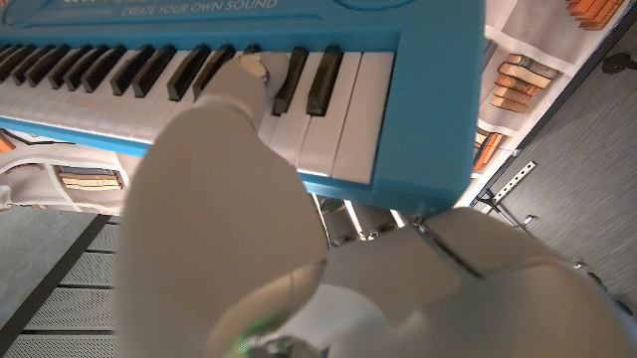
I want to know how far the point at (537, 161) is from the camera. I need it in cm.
Estimated at 136.5 centimetres.
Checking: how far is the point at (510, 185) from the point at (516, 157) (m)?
It's about 0.176 metres.
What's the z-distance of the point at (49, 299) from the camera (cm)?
111.4 centimetres or so.
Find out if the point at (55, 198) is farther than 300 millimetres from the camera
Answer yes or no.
yes
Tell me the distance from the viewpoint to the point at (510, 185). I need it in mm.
Looks like 1507 millimetres.
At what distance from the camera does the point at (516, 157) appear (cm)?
It's about 149.6 centimetres away.
